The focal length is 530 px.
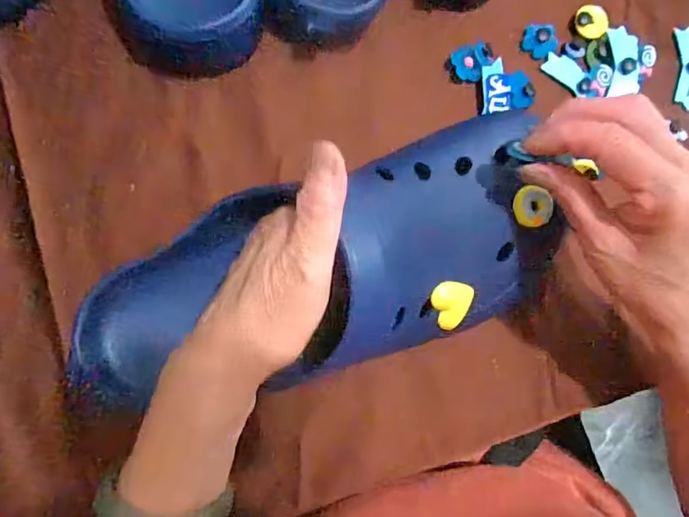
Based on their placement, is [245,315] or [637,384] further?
[637,384]

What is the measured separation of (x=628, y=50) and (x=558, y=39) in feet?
0.164

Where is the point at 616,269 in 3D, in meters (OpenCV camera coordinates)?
(0.133, 0.006, 0.245)

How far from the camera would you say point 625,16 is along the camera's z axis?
38.5cm

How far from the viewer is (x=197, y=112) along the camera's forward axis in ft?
1.176

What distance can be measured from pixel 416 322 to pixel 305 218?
132 millimetres

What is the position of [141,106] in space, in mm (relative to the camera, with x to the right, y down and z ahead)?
(-127, -95, 352)

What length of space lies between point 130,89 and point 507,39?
10.19 inches

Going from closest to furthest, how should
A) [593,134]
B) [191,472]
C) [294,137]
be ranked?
[593,134]
[191,472]
[294,137]

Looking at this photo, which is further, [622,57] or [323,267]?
[622,57]

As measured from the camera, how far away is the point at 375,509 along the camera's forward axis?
1.070ft

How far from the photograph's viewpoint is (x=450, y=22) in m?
0.377

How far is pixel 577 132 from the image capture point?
0.235m

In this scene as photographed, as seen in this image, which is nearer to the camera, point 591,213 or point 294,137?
point 591,213

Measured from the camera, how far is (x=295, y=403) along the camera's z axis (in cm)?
33.4

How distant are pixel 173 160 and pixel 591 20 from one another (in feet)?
1.022

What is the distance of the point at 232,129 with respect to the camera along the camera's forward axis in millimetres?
368

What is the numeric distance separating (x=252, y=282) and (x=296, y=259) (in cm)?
2.4

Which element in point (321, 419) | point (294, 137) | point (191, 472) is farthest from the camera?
point (294, 137)

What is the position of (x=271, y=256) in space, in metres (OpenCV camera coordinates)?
(-0.032, -0.001, 0.243)

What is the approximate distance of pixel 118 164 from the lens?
357 millimetres

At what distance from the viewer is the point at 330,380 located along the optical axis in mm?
338

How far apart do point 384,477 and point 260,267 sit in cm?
18.1
